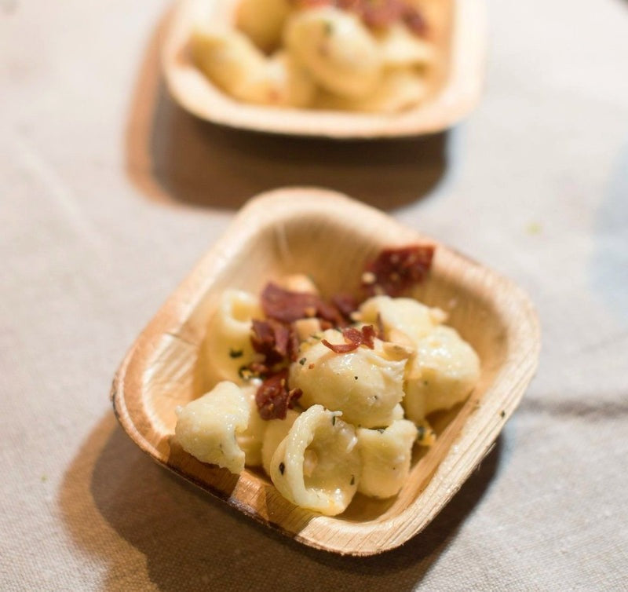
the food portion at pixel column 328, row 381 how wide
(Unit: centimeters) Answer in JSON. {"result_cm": 7.8}
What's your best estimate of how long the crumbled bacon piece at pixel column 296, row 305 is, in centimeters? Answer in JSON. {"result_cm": 2.3}
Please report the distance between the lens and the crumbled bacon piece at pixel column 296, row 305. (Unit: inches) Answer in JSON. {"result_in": 12.0}
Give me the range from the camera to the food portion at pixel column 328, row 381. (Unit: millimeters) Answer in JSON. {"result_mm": 270}
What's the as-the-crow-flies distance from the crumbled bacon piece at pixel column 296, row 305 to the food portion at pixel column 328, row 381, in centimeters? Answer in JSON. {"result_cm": 3.9}
